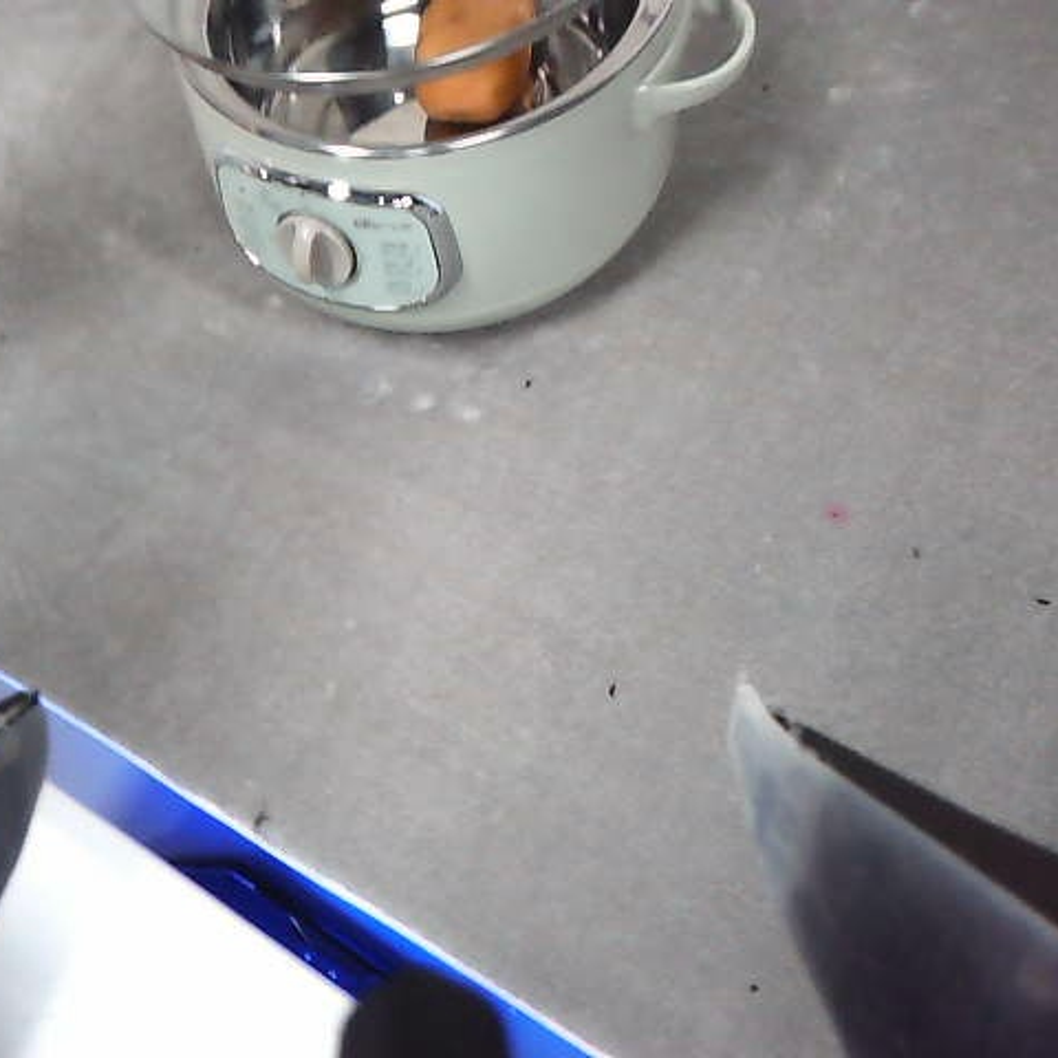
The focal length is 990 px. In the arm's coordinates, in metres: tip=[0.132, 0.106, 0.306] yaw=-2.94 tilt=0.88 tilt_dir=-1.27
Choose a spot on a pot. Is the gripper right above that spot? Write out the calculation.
Pot: at (439, 221)
Where the gripper would land: (490, 952)
Error right in the image ≈ -0.009 m
Error up in the image ≈ 0.280 m
Image right, in the arm's axes = (cos(yaw), sin(yaw)) = (cos(-2.94), sin(-2.94)) = (-0.980, -0.200)
Image up, in the arm's axes = (-sin(yaw), cos(yaw)) = (0.200, -0.980)
Move = error right × image right + error up × image up = -0.009 × (-0.980, -0.200) + 0.280 × (0.200, -0.980) = (0.065, -0.273) m
Target = tip + move = (0.132, 0.106) + (0.065, -0.273) = (0.197, -0.167) m
Length of the move = √(0.065² + (-0.273)²) = 0.281 m
Lined up (within 0.02 m)? 0.281 ≥ 0.02, so no
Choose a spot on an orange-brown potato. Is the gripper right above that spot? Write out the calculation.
Orange-brown potato: at (477, 93)
Where the gripper would land: (490, 952)
Error right in the image ≈ 0.009 m
Error up in the image ≈ 0.377 m
Image right, in the arm's axes = (cos(yaw), sin(yaw)) = (cos(-2.94), sin(-2.94)) = (-0.980, -0.200)
Image up, in the arm's axes = (-sin(yaw), cos(yaw)) = (0.200, -0.980)
Move = error right × image right + error up × image up = 0.009 × (-0.980, -0.200) + 0.377 × (0.200, -0.980) = (0.067, -0.371) m
Target = tip + move = (0.132, 0.106) + (0.067, -0.371) = (0.199, -0.265) m
Length of the move = √(0.067² + (-0.371)²) = 0.377 m
Lined up (within 0.02 m)? 0.377 ≥ 0.02, so no
